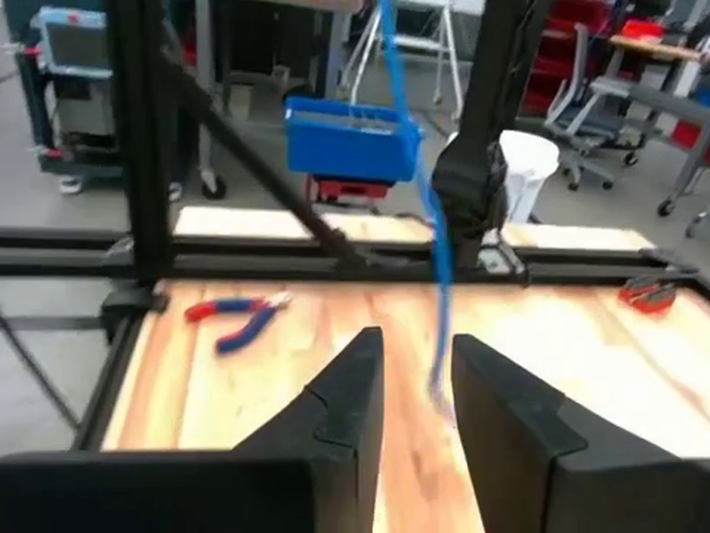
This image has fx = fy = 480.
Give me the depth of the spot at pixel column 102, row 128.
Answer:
Approx. 219.7 centimetres.
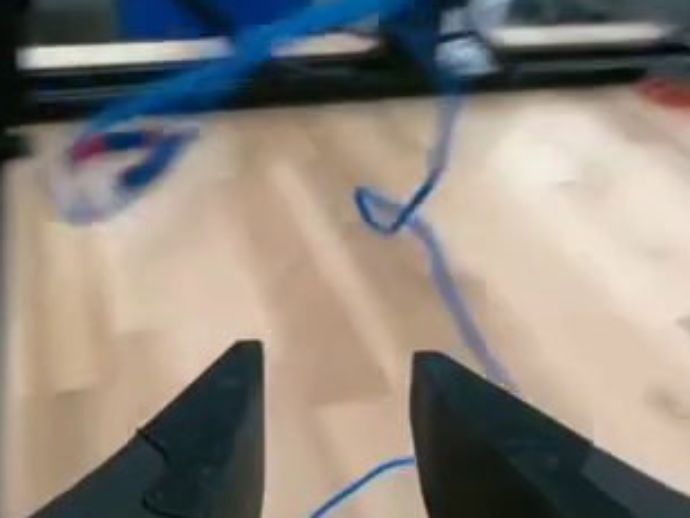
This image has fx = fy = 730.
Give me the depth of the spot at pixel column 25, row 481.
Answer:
Approx. 28.8 centimetres.
